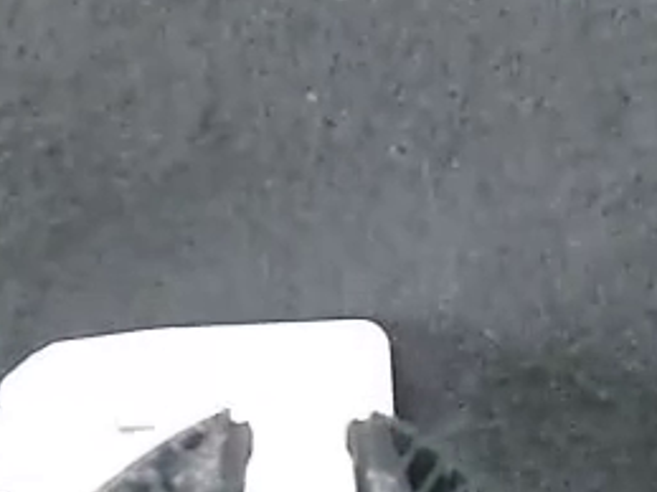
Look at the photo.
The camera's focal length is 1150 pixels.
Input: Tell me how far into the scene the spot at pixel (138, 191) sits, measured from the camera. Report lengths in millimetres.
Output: About 160 millimetres
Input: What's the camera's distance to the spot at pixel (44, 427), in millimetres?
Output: About 143 millimetres
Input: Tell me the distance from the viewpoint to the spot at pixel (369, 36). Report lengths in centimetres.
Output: About 15.5 centimetres
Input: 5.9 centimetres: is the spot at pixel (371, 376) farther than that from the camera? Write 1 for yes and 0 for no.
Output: 1
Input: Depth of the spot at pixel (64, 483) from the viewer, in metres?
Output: About 0.141 metres
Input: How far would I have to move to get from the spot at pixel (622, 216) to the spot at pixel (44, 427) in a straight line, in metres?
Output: About 0.079 metres
